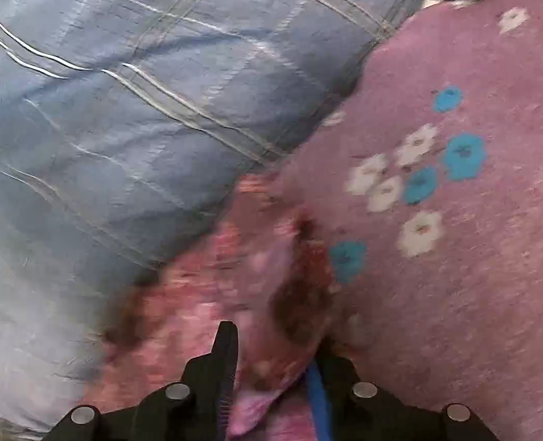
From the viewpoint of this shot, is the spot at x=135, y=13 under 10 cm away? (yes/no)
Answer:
No
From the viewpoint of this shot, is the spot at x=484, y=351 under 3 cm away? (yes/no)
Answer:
No
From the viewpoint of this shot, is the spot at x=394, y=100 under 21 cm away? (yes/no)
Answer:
Yes
